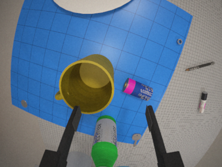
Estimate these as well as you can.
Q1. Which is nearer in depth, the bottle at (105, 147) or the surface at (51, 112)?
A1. The nearer one is the bottle at (105, 147).

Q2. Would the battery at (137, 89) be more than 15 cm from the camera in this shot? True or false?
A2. true

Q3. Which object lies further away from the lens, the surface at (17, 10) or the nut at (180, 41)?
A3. The surface at (17, 10) is further.

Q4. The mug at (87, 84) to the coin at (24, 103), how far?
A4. Approximately 22.3 cm.

